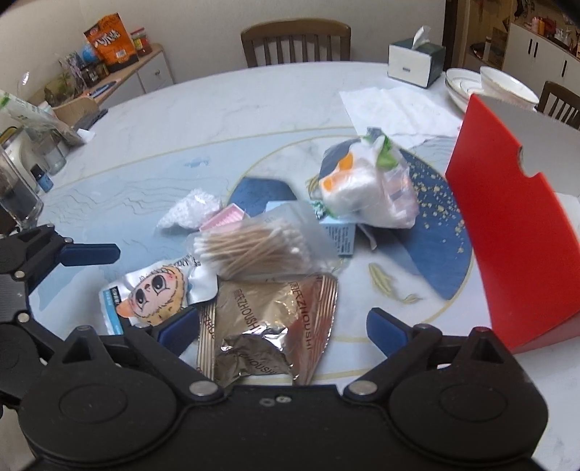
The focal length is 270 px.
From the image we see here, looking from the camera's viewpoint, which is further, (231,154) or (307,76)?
(307,76)

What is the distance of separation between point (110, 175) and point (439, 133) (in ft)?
1.569

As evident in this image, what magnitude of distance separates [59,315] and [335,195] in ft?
0.986

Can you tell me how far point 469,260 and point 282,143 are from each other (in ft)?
0.806

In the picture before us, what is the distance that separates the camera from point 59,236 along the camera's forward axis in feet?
0.520

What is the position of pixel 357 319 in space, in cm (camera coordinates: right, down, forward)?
(5.3, 5.2, 18.7)

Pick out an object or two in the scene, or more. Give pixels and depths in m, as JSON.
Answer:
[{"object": "red box", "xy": [515, 246], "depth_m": 0.141}, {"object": "white plastic bag", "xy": [366, 188], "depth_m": 0.177}, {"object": "crumpled gold packet", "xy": [268, 326], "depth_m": 0.147}]

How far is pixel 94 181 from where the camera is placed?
1.106ft

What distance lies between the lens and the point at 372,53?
3.086 ft

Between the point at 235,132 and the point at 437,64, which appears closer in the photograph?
the point at 235,132

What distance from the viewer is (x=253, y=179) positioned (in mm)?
282

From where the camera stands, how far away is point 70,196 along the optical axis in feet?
1.076

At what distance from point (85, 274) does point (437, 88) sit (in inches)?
25.03

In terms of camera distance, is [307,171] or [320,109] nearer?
[307,171]

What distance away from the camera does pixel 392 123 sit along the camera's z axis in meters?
0.320

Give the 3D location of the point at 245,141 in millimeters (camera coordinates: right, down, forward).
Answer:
(-50, -136, 326)

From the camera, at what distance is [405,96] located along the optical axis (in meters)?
0.365

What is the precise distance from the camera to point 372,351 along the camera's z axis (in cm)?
17.1
